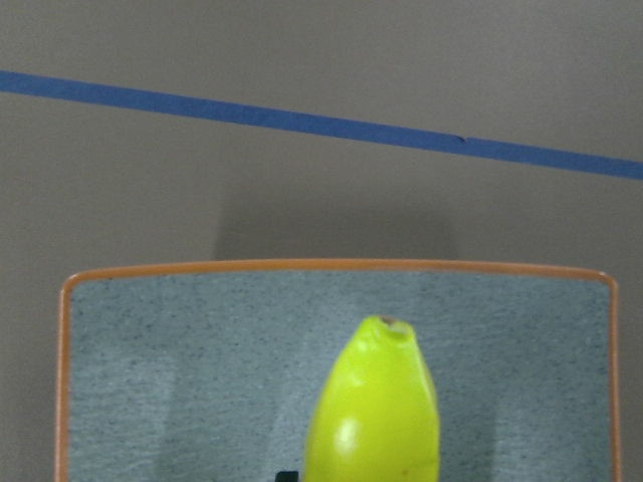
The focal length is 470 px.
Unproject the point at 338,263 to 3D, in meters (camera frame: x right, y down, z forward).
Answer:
(0.006, 0.008, 0.179)

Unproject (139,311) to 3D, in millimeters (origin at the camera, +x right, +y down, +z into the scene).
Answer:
(-66, 25, 169)

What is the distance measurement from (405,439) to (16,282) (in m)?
0.197

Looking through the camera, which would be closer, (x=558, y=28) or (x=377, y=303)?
(x=377, y=303)

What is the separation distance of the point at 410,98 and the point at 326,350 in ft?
0.467

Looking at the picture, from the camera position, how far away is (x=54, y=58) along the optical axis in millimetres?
229

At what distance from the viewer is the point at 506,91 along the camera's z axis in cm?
25.5

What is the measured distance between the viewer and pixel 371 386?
0.438 ft

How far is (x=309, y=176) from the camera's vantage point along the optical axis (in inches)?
9.46

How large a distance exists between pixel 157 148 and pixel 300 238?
0.085m

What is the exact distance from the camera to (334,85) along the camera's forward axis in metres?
0.244

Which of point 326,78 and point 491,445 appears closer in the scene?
point 491,445

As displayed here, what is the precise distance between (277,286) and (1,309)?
0.144 m

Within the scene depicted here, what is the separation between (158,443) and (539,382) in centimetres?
15.2

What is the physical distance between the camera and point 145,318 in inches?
6.68

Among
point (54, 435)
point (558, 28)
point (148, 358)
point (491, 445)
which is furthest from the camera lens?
point (558, 28)

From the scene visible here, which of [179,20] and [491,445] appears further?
[179,20]

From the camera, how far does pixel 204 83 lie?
0.237m

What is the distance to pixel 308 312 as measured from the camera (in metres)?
0.183

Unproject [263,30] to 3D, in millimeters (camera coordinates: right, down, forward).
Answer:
(-30, -110, 241)

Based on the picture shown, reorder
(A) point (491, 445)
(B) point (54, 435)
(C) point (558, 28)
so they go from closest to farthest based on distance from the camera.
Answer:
1. (A) point (491, 445)
2. (B) point (54, 435)
3. (C) point (558, 28)

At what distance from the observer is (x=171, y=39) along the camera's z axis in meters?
0.236

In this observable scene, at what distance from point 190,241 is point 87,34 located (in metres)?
0.115
